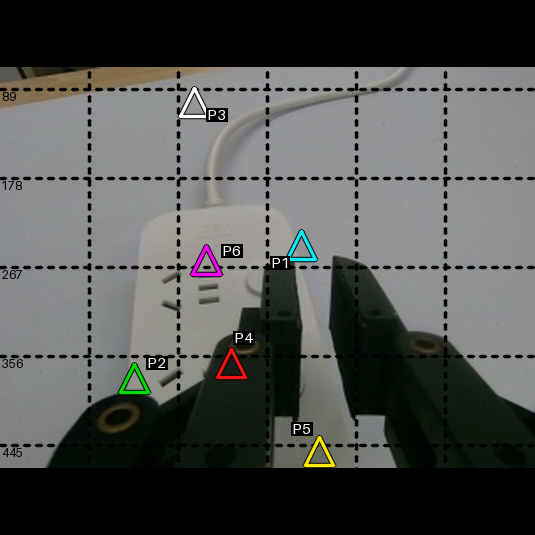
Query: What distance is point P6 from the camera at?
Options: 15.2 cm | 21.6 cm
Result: 15.2 cm
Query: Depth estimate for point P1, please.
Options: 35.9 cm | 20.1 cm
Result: 20.1 cm
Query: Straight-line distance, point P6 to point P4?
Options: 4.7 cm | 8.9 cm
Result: 8.9 cm
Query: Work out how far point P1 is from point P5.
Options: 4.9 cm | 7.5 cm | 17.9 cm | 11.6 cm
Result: 11.6 cm
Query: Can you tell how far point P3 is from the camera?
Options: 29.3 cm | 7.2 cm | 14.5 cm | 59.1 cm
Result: 29.3 cm
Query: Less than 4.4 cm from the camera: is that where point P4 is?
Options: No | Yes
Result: No
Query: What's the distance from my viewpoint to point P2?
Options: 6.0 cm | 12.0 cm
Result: 12.0 cm
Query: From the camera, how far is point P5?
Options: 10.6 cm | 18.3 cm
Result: 10.6 cm
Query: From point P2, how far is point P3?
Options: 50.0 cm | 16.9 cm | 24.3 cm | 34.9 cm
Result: 24.3 cm
